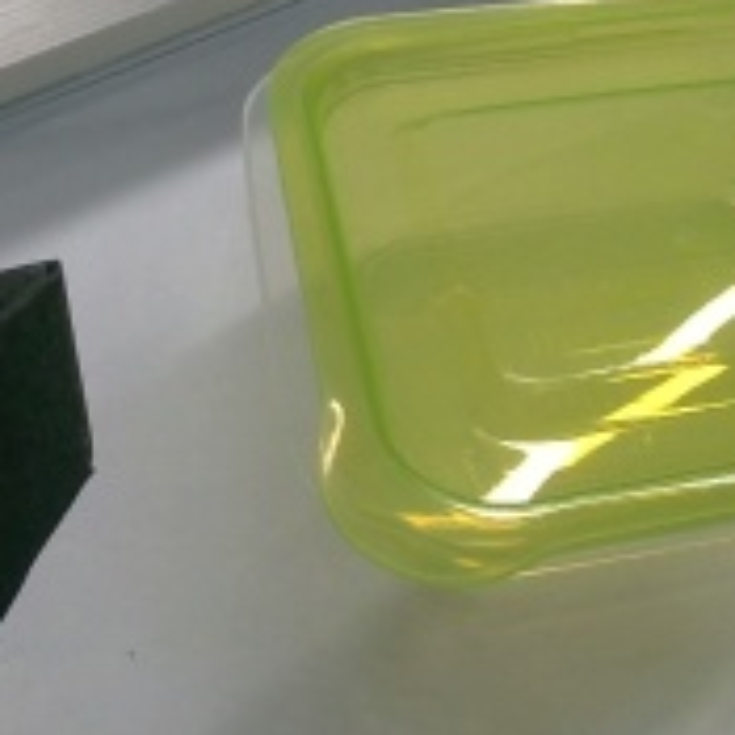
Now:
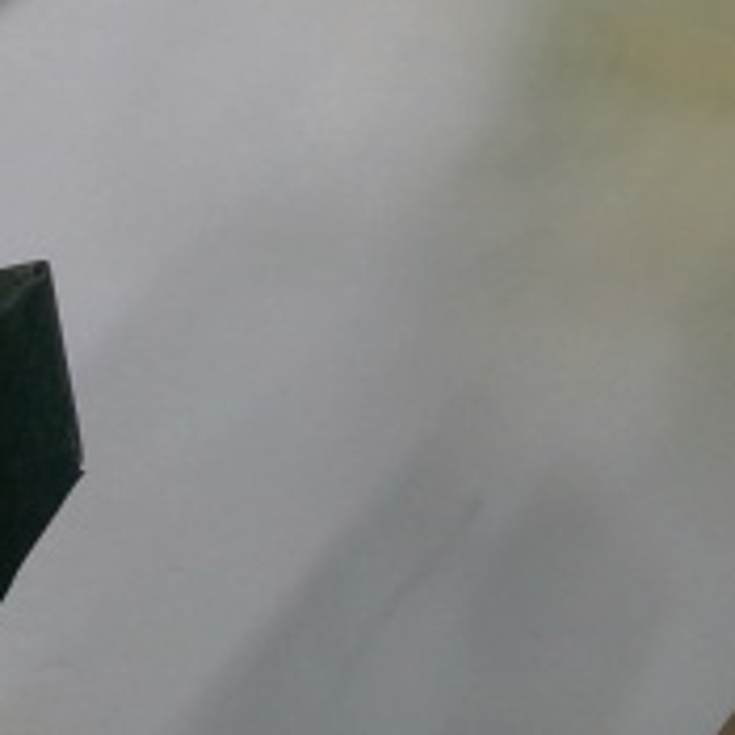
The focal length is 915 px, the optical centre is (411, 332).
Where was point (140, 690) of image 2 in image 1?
[498, 733]
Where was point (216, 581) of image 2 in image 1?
[568, 647]
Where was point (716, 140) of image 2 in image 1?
out of view
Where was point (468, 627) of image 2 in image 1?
out of view
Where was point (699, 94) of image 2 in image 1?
out of view
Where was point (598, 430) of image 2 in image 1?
out of view
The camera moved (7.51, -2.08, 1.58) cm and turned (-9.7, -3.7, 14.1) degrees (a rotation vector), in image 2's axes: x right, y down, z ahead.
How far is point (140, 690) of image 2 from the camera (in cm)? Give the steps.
In image 1: (498, 733)
Lens distortion: small
Corrected for the turn = (498, 733) rotated by (9.7, 3.7, -14.1) degrees = (624, 526)
Parallax in x = 624 - 140 = 484 px
Pixels from centre = 624 - 411 = 213 px
Depth = (focal length * move right - pixels from centre * move ahead) / parallax = (915 * 7.51 - 213 * 1.58) / 484 = (6871.65 - 336.54) / 484 = 6535.11 / 484 = 13.5 cm
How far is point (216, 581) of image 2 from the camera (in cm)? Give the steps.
In image 1: (568, 647)
Lens distortion: small
Corrected for the turn = (568, 647) rotated by (9.7, 3.7, -14.1) degrees = (674, 434)
Parallax in x = 674 - 216 = 458 px
Pixels from centre = 674 - 411 = 263 px
Depth = (focal length * move right - pixels from centre * move ahead) / parallax = (915 * 7.51 - 263 * 1.58) / 458 = (6871.65 - 415.54) / 458 = 6456.11 / 458 = 14.1 cm
